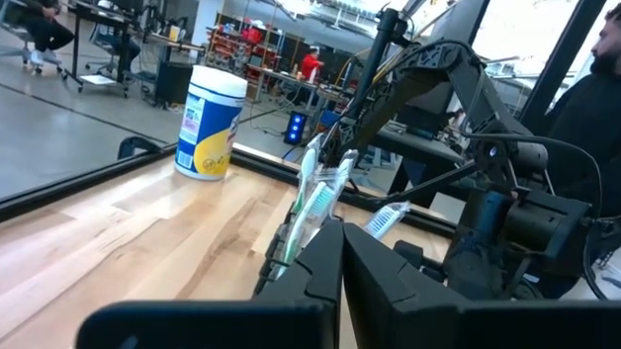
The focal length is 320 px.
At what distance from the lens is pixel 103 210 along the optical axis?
491 mm

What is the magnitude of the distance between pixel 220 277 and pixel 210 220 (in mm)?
146

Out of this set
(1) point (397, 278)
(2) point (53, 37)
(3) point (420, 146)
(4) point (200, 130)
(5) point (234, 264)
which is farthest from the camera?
(2) point (53, 37)

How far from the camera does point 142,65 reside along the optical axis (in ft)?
14.29

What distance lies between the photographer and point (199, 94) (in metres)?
0.63

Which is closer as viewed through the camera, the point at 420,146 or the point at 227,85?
the point at 227,85

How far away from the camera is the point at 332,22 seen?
4752 mm

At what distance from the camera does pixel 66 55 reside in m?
3.93

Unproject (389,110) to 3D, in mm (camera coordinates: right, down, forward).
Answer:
(150, -123, 614)

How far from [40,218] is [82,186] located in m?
0.10

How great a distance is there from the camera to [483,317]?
0.04m

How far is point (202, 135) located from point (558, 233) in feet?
1.96

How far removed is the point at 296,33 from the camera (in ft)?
15.80

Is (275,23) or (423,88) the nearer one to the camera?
(423,88)

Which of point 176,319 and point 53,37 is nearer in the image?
point 176,319

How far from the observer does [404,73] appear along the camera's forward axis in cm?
54.1

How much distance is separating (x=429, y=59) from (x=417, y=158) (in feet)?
2.86

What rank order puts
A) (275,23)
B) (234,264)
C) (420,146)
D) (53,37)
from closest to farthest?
(234,264)
(420,146)
(53,37)
(275,23)

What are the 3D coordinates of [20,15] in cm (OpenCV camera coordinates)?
(-312.4, -171.3, 347.7)

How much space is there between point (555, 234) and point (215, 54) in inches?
206.61

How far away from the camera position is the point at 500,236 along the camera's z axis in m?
0.36

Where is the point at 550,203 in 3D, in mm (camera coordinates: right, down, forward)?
(267, 32, 352)

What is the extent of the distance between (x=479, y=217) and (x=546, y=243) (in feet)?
0.24
